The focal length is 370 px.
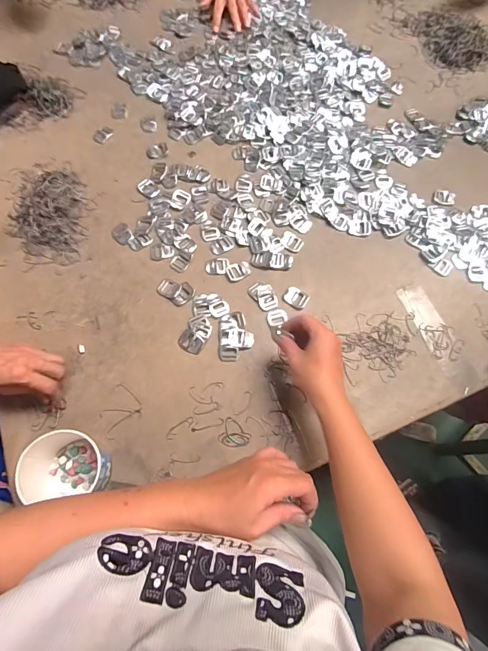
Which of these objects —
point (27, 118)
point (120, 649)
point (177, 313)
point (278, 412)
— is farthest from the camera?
point (27, 118)

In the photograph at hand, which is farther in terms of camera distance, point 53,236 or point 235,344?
point 53,236

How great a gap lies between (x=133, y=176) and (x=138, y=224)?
0.351 ft

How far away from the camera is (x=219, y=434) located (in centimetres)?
52.5

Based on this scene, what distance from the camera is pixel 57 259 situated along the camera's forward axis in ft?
2.065

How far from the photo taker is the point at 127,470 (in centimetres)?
51.0

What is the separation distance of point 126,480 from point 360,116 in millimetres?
763

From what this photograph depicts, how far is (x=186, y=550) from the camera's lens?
0.947 ft

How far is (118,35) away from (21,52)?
20.6 centimetres

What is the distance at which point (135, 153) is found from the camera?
2.316ft

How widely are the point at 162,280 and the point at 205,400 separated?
209 mm

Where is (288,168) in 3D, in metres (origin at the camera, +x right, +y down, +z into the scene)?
(0.083, -0.288, 0.684)

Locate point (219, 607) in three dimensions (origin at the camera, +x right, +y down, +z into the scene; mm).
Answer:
(-16, 191, 252)

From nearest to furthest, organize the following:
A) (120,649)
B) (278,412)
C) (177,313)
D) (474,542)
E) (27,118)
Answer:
(120,649) → (278,412) → (177,313) → (474,542) → (27,118)

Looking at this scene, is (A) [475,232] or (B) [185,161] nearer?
(A) [475,232]

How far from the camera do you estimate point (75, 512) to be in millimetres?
333

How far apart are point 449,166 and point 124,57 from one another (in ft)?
2.270

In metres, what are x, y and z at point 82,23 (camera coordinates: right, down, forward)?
(-0.352, -0.662, 0.838)

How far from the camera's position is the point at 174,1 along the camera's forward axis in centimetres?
85.3

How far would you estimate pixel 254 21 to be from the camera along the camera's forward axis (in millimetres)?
814

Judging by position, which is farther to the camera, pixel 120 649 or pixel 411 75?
pixel 411 75

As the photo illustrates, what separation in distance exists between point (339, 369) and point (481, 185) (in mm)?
511

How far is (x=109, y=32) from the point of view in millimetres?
814
